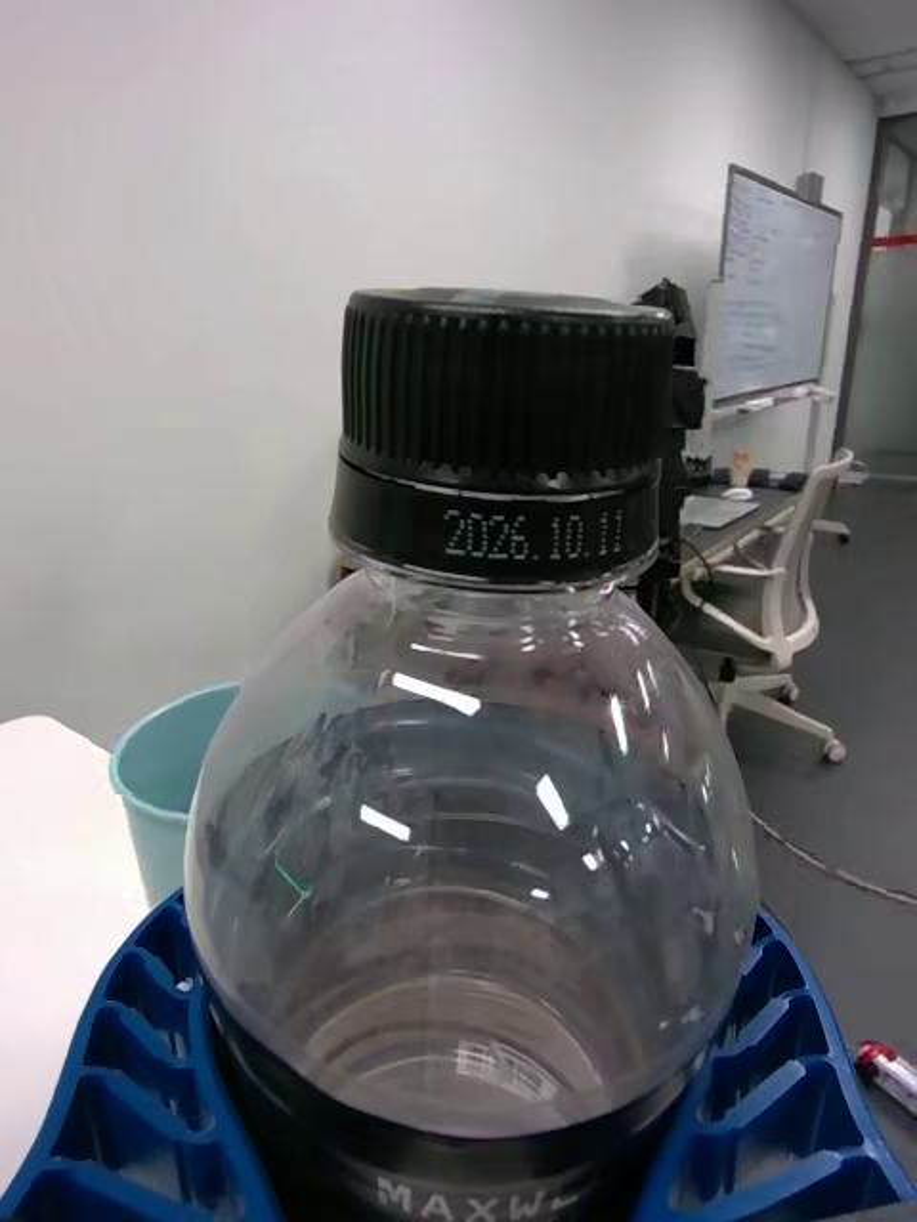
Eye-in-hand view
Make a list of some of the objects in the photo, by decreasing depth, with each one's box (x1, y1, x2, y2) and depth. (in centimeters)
1. whiteboard: [707, 166, 842, 401]; 350.2 cm
2. desk: [682, 485, 800, 575]; 241.5 cm
3. white office chair: [682, 451, 852, 762]; 225.9 cm
4. desk: [0, 716, 147, 1195]; 63.7 cm
5. light blue cup: [109, 684, 239, 905]; 45.8 cm

